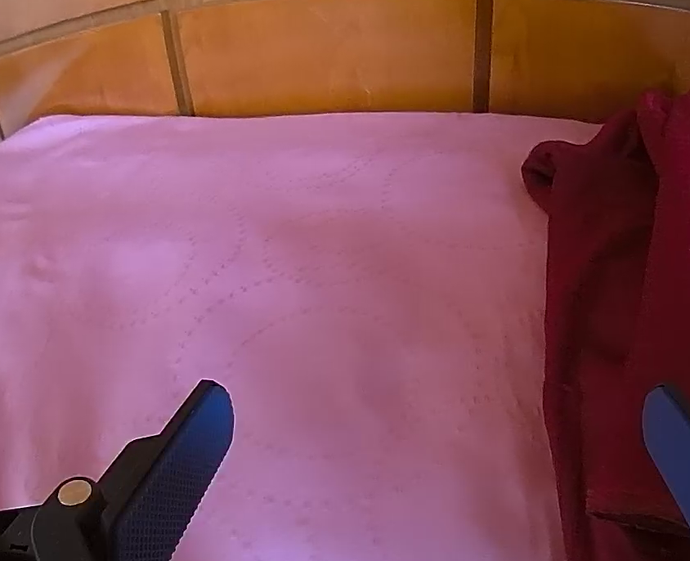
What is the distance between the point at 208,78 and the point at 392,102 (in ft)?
0.77

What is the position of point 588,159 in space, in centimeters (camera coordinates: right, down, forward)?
(18.9, -9.5, 35.4)

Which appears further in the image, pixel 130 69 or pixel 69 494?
pixel 130 69

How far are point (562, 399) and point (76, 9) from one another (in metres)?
0.66

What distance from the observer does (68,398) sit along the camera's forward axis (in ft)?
0.88

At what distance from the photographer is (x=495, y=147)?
458 mm

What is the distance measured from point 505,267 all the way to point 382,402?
0.13 m

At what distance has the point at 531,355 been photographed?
0.26 metres

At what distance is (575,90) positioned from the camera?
536mm

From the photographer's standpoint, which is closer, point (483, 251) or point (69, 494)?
point (69, 494)

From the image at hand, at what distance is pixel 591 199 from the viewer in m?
0.33

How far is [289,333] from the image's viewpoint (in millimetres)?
293

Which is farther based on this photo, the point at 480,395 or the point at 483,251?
the point at 483,251

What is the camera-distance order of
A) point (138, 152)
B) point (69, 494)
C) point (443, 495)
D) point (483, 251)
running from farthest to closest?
point (138, 152), point (483, 251), point (443, 495), point (69, 494)

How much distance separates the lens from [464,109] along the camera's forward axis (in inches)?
22.58

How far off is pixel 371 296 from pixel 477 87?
367mm

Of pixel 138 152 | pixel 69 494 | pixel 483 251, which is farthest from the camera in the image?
pixel 138 152

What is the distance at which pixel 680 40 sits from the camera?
463mm

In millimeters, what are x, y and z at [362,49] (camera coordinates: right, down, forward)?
(13, -265, 539)

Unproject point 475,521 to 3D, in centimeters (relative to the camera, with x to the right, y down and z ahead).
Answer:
(5.2, 10.5, 19.5)

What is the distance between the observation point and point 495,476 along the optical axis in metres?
0.21

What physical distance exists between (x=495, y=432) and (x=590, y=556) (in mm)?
79

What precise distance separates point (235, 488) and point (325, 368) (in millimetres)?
83
